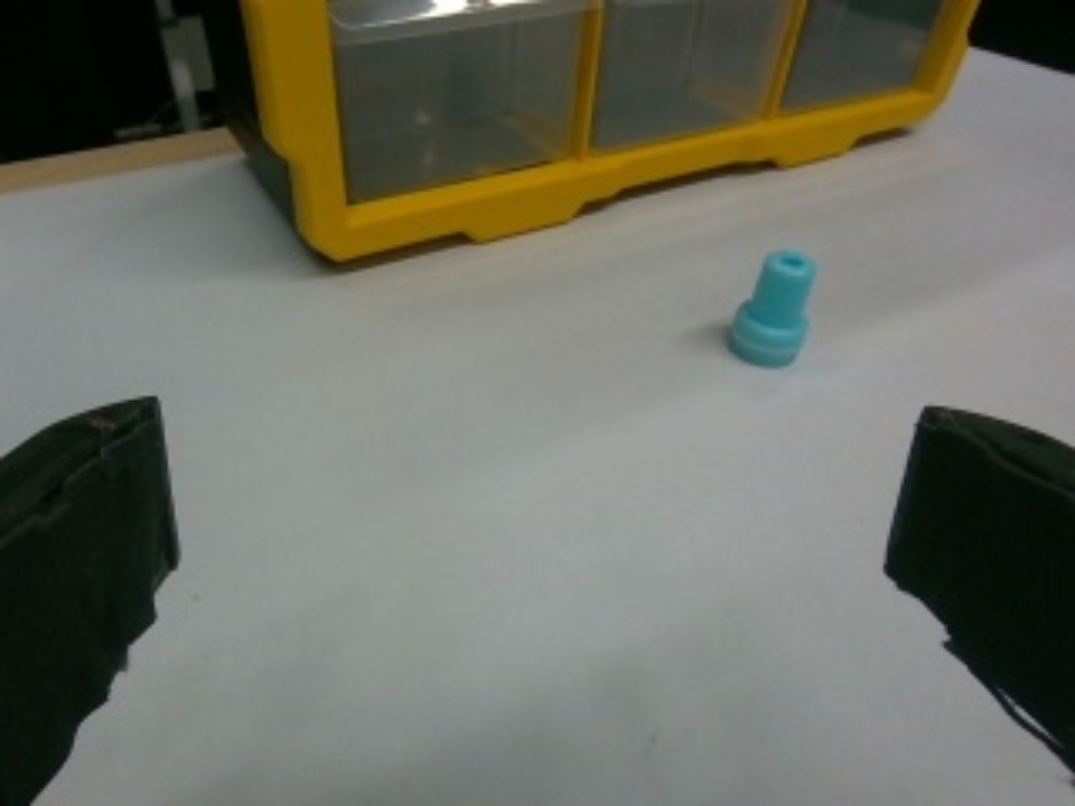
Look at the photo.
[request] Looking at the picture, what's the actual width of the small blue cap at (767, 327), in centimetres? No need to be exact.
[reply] roughly 2 cm
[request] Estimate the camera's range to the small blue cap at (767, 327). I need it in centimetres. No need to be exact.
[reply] 26 cm from the camera.
